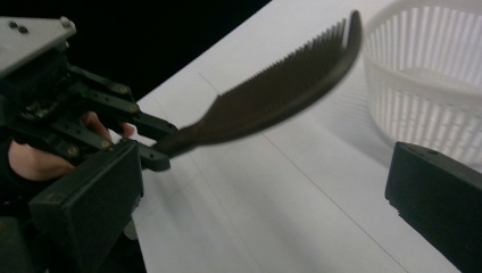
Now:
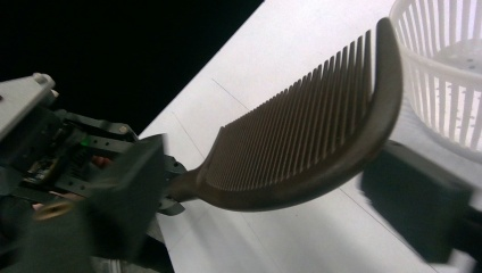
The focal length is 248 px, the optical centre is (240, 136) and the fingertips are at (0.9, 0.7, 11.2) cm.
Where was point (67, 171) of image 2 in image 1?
[64, 116]
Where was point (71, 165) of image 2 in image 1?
[67, 113]
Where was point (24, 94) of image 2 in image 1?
[48, 33]
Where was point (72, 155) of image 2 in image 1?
[70, 103]
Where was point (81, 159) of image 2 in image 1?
[77, 110]
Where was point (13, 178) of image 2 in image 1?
[11, 110]
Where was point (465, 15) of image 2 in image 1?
[425, 42]
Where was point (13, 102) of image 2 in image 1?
[36, 37]
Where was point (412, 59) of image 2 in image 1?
[374, 66]
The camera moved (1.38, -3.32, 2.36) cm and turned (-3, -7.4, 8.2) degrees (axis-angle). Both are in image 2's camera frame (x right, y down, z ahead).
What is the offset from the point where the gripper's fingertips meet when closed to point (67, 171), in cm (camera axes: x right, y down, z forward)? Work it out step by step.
In image 1: (64, 116)
Lens distortion: small
With the camera's turn undone = (64, 116) rotated by (3, 7.4, -8.2) degrees = (106, 126)
Parallax in y = 126 - 171 = -45 px
Pixels from centre = 126 - 136 = -10 px
Depth = (focal length × move down - pixels from centre × move ahead) / parallax = (248 × (-3.32) - (-10) × 2.36) / (-45) = (-823.36 - (-23.6)) / (-45) = -799.76 / (-45) = 17.8 cm
Right of the camera = (x - centre x) × depth / focal length = (67 - 240) × 17.8 / 248 = -12.4 cm
Down from the camera = (y - centre y) × depth / focal length = (171 - 136) × 17.8 / 248 = 2.5 cm
Offset = (right, down, depth) - fingertips = (-12.4, 2.5, 17.8) - (0.9, 0.7, 11.2) = (-13.3, 1.8, 6.6) cm
Between the fingers? no
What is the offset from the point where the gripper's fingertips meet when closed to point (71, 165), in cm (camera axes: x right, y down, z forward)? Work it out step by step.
In image 1: (67, 113)
Lens distortion: small
With the camera's turn undone = (67, 113) rotated by (3, 7.4, -8.2) degrees = (108, 123)
Parallax in y = 123 - 165 = -42 px
Pixels from centre = 123 - 136 = -13 px
Depth = (focal length × move down - pixels from centre × move ahead) / parallax = (248 × (-3.32) - (-13) × 2.36) / (-42) = (-823.36 - (-30.68)) / (-42) = -792.68 / (-42) = 18.9 cm
Right of the camera ≈ -13.1 cm
Down from the camera ≈ 2.3 cm
Offset = (right, down, depth) - fingertips = (-13.1, 2.3, 18.9) - (0.9, 0.7, 11.2) = (-14.0, 1.6, 7.7) cm
Between the fingers? no
